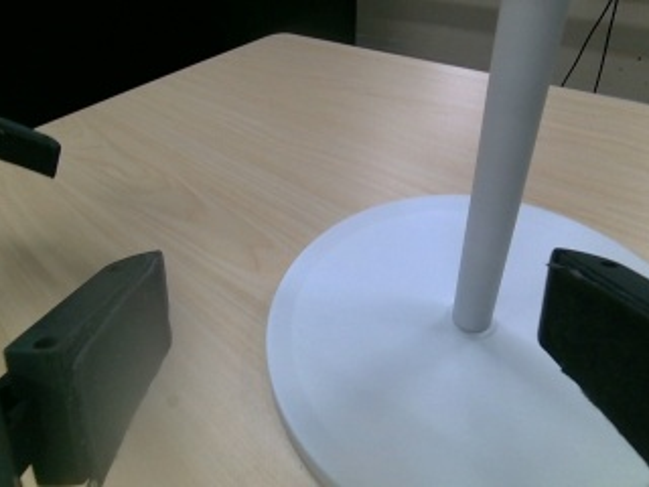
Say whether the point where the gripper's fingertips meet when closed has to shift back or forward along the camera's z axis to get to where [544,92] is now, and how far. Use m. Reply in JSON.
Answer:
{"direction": "forward", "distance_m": 0.030}

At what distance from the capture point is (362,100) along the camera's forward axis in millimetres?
456

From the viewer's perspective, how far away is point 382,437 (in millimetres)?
181

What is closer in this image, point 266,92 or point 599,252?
point 599,252

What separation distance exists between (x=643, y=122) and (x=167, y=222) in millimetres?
399

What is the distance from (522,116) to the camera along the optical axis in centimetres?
14.6

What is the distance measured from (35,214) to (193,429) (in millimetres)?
253

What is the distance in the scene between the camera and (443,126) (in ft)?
1.31

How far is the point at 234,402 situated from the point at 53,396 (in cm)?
16.0

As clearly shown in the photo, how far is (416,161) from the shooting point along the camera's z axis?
35.7cm

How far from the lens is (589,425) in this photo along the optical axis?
178 mm

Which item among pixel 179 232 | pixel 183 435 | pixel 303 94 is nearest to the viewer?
pixel 183 435

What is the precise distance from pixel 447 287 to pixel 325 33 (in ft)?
3.92

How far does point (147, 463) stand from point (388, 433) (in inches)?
4.17

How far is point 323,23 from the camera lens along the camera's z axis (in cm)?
123.7

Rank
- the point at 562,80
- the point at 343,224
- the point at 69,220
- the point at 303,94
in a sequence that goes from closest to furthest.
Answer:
the point at 343,224 → the point at 69,220 → the point at 303,94 → the point at 562,80

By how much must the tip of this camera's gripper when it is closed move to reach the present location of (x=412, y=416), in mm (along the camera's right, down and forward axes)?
(31, 67, 74)

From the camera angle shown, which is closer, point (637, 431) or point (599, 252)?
point (637, 431)

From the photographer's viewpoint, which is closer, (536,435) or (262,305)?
(536,435)

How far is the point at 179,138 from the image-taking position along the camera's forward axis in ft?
1.40

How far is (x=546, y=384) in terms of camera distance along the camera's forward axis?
19.2 centimetres

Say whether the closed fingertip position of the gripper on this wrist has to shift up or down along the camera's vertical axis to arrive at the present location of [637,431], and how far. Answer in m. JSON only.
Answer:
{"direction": "down", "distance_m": 0.025}

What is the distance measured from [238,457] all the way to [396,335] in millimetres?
91

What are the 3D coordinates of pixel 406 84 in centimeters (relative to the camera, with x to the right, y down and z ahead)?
(8.9, -17.2, 47.8)

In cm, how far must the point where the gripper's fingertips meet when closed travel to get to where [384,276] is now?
13.9

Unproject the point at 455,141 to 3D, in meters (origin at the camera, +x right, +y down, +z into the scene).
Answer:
(0.111, -0.088, 0.378)

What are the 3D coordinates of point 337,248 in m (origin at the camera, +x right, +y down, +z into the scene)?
(0.008, 0.003, 0.270)
